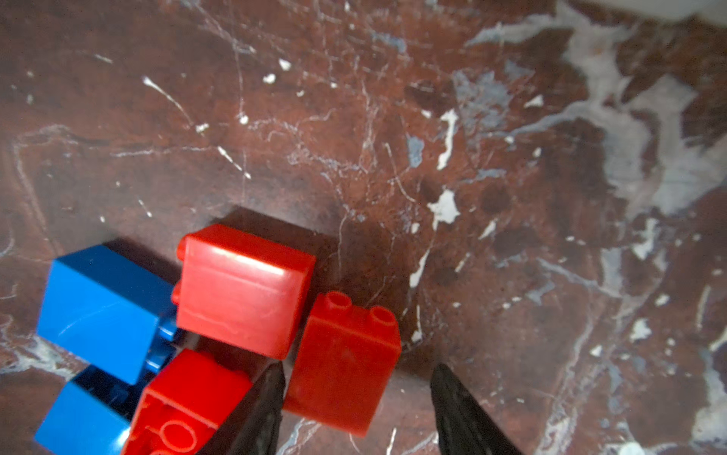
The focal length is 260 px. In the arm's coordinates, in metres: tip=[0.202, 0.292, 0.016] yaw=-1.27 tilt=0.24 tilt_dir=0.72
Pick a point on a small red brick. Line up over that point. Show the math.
Small red brick: at (346, 350)
Where the gripper would land: (351, 375)
Gap right in the picture ≈ 0.000 m
Gap up in the picture ≈ 0.018 m
Picture right, in the arm's axes = (cos(yaw), sin(yaw)) = (cos(-1.27), sin(-1.27)) = (0.296, -0.955)
Picture up, in the arm's axes = (-sin(yaw), cos(yaw)) = (0.955, 0.296)
Move = gap right * picture right + gap up * picture up = 0.000 * (0.296, -0.955) + 0.018 * (0.955, 0.296) = (0.017, 0.005) m
Goal = tip + move = (0.202, 0.292) + (0.017, 0.005) = (0.219, 0.297) m
Length of the move = sqrt(0.017^2 + 0.005^2) = 0.018 m
Already lined up (within 0.02 m)? 0.018 < 0.02, so yes
